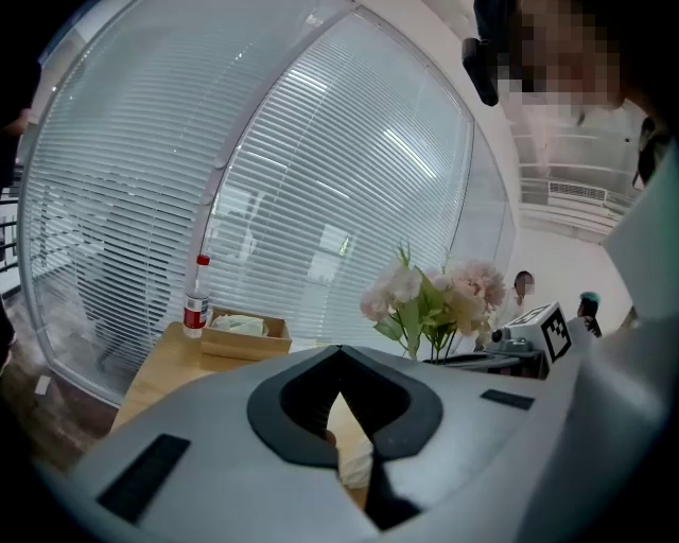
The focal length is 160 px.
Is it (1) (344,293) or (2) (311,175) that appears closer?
(2) (311,175)

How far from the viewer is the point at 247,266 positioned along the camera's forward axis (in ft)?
1.42

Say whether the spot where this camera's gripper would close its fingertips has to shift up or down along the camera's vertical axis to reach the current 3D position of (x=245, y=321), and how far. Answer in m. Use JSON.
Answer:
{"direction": "down", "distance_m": 0.089}

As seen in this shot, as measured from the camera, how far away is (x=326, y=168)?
455 millimetres

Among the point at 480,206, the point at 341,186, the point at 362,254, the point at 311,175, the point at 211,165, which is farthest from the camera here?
the point at 480,206

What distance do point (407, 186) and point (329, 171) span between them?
1.165 ft

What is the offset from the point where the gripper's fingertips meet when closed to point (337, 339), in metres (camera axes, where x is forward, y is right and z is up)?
(0.529, -0.014, -0.242)

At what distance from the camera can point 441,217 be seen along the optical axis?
75.2 centimetres

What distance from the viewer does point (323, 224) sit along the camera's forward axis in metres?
0.50

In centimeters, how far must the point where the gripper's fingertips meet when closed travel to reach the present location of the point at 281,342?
35.0

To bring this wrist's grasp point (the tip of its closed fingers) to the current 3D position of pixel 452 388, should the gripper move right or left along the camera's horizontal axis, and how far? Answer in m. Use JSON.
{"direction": "right", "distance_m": 0.037}

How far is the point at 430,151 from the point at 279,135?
69.0cm

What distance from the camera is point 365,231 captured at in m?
0.57

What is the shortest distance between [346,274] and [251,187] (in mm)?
414

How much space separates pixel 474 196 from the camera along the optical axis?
2.527 feet

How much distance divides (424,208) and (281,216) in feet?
2.08

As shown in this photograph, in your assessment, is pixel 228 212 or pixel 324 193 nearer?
pixel 228 212

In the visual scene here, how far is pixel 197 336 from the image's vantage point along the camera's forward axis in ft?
1.07

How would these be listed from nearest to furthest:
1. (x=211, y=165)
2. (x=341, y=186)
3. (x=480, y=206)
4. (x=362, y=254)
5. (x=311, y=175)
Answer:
(x=211, y=165) < (x=311, y=175) < (x=341, y=186) < (x=362, y=254) < (x=480, y=206)

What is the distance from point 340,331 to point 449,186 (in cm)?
94.6

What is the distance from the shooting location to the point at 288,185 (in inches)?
16.67

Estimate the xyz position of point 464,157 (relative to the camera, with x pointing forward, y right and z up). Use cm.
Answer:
(74.4, 79.9, 72.1)

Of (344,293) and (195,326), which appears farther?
(344,293)

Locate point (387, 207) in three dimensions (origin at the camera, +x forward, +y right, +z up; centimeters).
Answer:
(58.8, 18.9, 24.4)

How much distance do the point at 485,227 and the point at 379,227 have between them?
72.5 cm

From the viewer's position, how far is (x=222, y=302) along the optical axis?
41.8 centimetres

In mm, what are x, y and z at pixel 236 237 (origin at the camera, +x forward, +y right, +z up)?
(399, -289, 92)
